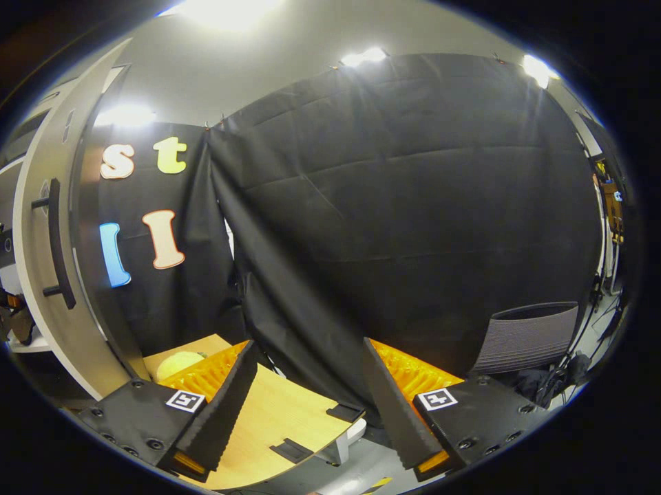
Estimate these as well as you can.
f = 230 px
The wooden table at column 273, row 412 appears at a camera distance of 37.8cm.
Comparing the yellowish ball at column 178, row 362 and the spot at column 343, row 222, the more distant object is the spot at column 343, row 222.
The depth of the spot at column 201, row 117 is 103.8cm.
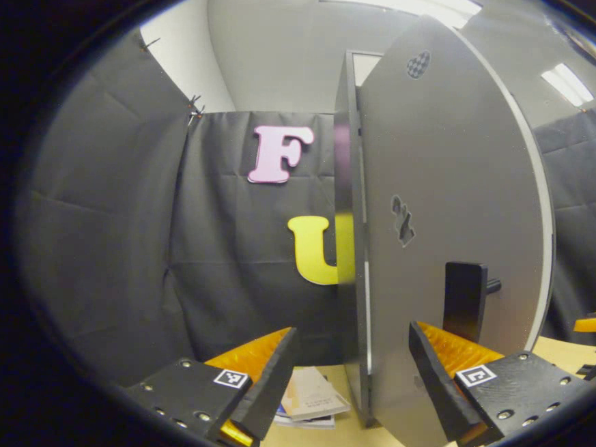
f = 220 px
The spot at column 263, row 62 appears at a camera distance of 172.3cm.
Comparing the spot at column 225, row 133 and the spot at column 284, row 83, the more distant object is the spot at column 284, row 83.
The depth of the spot at column 244, row 243 is 93.3cm.
